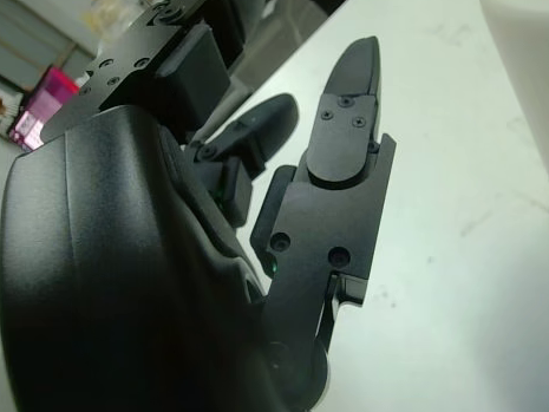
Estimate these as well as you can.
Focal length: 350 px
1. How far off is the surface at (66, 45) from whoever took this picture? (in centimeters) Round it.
About 326cm.
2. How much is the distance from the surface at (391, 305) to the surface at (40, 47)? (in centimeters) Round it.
Just about 380cm.
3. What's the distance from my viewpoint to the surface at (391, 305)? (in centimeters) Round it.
I'd estimate 24cm.
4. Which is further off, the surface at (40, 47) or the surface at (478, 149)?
My answer is the surface at (40, 47).
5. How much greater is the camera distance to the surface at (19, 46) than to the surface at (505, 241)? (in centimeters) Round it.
My estimate is 267cm.
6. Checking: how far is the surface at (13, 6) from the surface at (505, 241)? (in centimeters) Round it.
My estimate is 420cm.
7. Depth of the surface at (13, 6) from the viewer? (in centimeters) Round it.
It's roughly 307cm from the lens.
